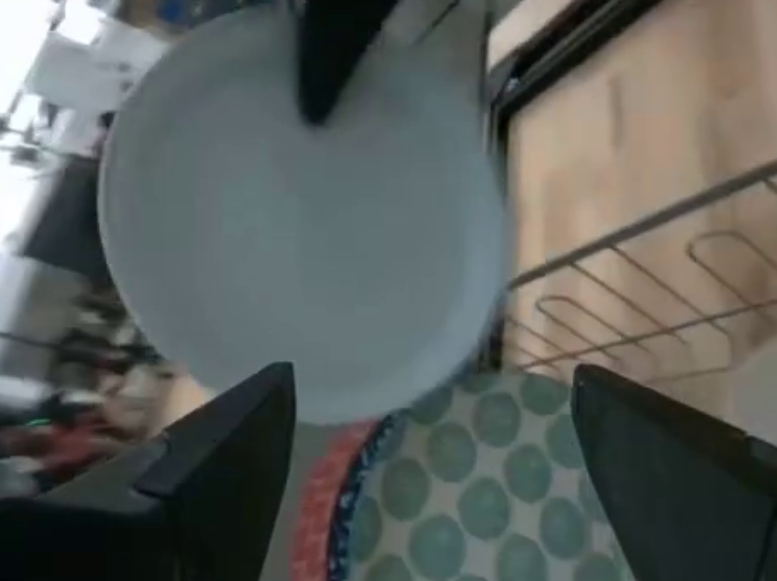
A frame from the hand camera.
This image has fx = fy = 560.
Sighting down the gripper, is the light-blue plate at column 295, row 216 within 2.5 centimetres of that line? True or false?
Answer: false
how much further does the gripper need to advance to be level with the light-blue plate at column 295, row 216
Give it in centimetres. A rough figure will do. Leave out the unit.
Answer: 18
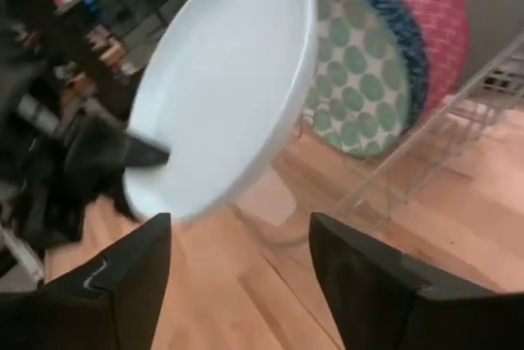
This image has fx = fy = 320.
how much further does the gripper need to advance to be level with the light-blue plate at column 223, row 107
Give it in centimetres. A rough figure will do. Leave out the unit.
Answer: 13
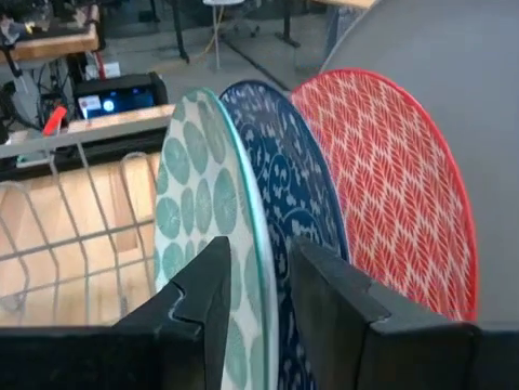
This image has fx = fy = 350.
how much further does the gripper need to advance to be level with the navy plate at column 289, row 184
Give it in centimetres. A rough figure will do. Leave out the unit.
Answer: 3
